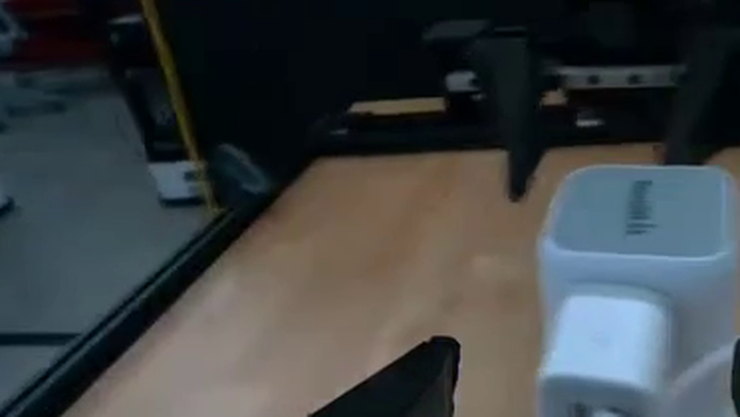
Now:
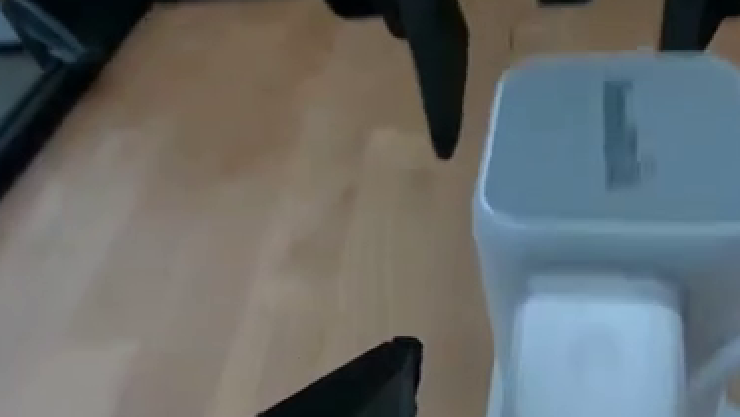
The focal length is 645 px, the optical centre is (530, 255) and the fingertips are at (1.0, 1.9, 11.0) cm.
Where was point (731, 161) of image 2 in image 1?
[707, 223]
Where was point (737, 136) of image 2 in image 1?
[713, 208]
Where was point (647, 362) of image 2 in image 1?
[641, 336]
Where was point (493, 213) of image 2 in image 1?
[551, 245]
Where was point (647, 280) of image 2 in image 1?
[644, 290]
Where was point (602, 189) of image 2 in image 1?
[621, 236]
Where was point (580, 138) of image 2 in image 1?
[613, 208]
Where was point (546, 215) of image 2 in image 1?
[584, 249]
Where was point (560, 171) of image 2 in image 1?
[595, 222]
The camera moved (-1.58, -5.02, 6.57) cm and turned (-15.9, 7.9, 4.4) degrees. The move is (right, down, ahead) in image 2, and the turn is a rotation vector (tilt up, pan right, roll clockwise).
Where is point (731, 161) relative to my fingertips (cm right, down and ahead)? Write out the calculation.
Same point in image 1: (707, 223)
Lens distortion: small
Without the rotation = (707, 223) rotated by (15.9, -7.9, -4.4) degrees = (611, 29)
Shift in y = 29 - 161 = -132 px
Pixels from centre = 29 - 255 = -226 px
Depth = (focal length * move down - pixels from centre * move ahead) / shift = (645 * (-5.02) - (-226) * 6.57) / (-132) = (-3237.9 - (-1484.82)) / (-132) = -1753.08 / (-132) = 13.3 cm
Right of the camera = (x - centre x) * depth / focal length = (731 - 530) * 13.3 / 645 = 4.1 cm
Down from the camera = (y - centre y) * depth / focal length = (161 - 255) * 13.3 / 645 = -1.9 cm
Offset = (right, down, depth) - fingertips = (4.1, -1.9, 13.3) - (1.0, 1.9, 11.0) = (3.1, -3.8, 2.3) cm
Between the fingers? no
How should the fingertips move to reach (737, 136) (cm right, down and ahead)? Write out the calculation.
Same point in image 1: (713, 208)
Lens distortion: small
Without the rotation = (713, 208) rotated by (15.9, -7.9, -4.4) degrees = (617, 12)
Shift in y = 12 - 136 = -124 px
Pixels from centre = 12 - 255 = -243 px
Depth = (focal length * move down - pixels from centre * move ahead) / shift = (645 * (-5.02) - (-243) * 6.57) / (-124) = (-3237.9 - (-1596.51)) / (-124) = -1641.39 / (-124) = 13.2 cm
Right of the camera = (x - centre x) * depth / focal length = (737 - 530) * 13.2 / 645 = 4.2 cm
Down from the camera = (y - centre y) * depth / focal length = (136 - 255) * 13.2 / 645 = -2.4 cm
Offset = (right, down, depth) - fingertips = (4.2, -2.4, 13.2) - (1.0, 1.9, 11.0) = (3.2, -4.3, 2.2) cm
Between the fingers? no
